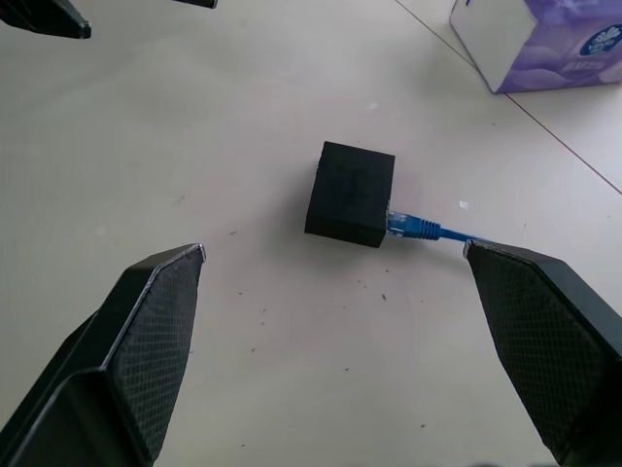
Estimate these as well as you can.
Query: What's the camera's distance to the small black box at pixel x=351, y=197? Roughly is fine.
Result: 21 centimetres
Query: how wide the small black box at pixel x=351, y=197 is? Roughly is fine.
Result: 4 centimetres
